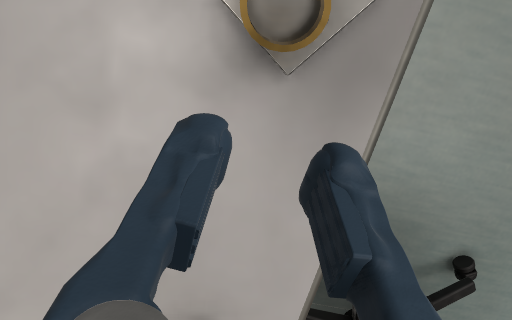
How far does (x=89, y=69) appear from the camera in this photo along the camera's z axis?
16.6 cm

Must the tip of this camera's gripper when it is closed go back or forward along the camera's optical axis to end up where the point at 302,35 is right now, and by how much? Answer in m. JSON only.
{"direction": "forward", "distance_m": 0.035}

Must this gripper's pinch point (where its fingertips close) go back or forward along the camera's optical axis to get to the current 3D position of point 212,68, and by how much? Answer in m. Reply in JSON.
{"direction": "forward", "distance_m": 0.044}

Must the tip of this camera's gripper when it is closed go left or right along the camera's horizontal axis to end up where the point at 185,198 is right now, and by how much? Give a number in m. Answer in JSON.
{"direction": "left", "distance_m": 0.019}

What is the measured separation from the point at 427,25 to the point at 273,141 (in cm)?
84.4

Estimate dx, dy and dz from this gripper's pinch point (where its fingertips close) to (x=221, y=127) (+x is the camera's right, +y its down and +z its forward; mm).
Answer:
(-12, -9, -14)

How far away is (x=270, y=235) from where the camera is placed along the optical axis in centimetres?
20.2

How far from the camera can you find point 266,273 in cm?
21.2

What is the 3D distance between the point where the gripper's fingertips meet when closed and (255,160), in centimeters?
6.2

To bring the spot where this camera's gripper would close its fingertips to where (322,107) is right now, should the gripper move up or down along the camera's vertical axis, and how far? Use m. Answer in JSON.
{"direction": "up", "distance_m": 0.023}

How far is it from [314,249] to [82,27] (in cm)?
14.3

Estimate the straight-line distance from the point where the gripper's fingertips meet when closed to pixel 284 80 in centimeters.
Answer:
5.8

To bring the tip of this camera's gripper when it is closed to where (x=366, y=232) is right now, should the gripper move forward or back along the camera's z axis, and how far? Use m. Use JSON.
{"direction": "back", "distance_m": 0.026}

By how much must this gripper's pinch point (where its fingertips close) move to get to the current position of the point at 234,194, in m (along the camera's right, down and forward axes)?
(-0.013, 0.016, 0.069)

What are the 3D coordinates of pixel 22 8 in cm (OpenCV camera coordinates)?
(-8.8, -5.7, 15.5)

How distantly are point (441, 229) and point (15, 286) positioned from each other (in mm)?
1106

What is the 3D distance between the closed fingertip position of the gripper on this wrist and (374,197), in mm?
33

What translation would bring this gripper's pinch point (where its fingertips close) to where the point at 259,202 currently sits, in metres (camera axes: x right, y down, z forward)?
(-0.002, 0.020, 0.071)

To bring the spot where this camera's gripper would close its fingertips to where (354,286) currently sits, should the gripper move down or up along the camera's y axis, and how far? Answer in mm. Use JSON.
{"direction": "down", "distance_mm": 29}

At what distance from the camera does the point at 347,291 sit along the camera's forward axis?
0.320ft
